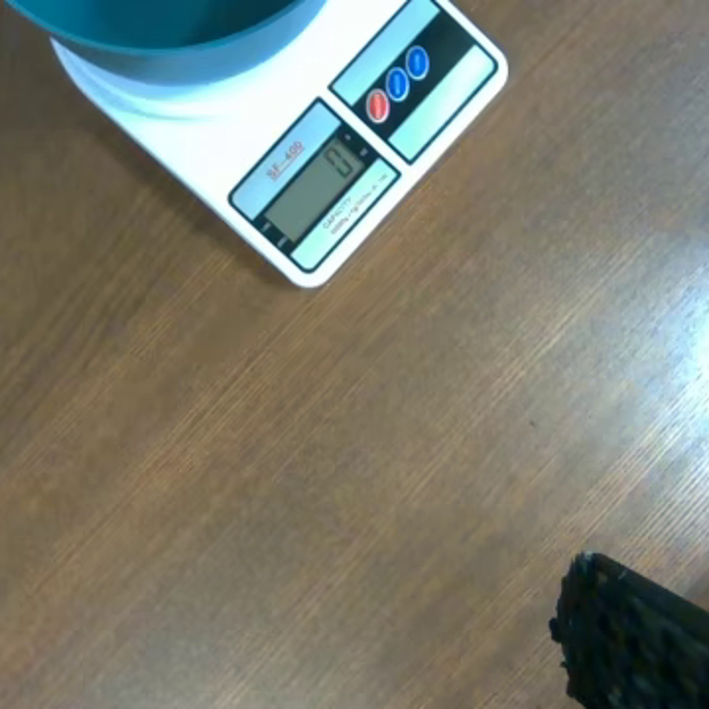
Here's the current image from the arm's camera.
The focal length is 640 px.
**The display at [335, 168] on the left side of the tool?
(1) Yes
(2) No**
(2) No

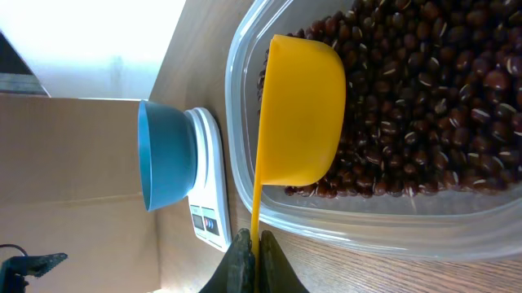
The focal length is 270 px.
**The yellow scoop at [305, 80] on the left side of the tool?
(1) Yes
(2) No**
(2) No

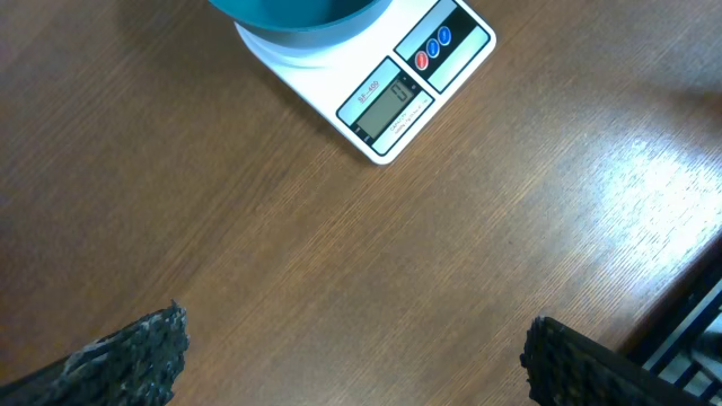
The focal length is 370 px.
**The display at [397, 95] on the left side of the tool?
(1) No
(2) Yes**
(1) No

